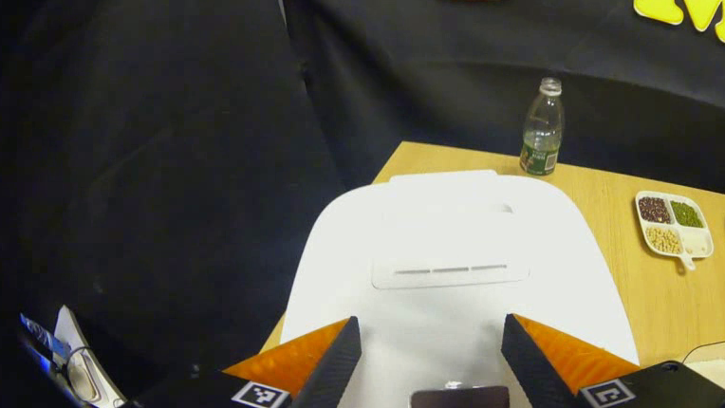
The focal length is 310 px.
The spot at pixel [269, 391] is at a depth of 81 mm.
From the viewpoint of this photo, the spot at pixel [402, 43] is 423 mm away.
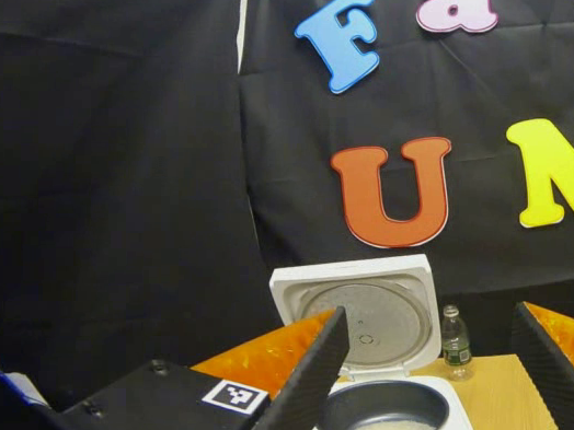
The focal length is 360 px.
The spot at pixel [443, 152] is at a depth of 732 mm.
From the viewpoint of this photo, the spot at pixel [544, 257] is 628 mm away.
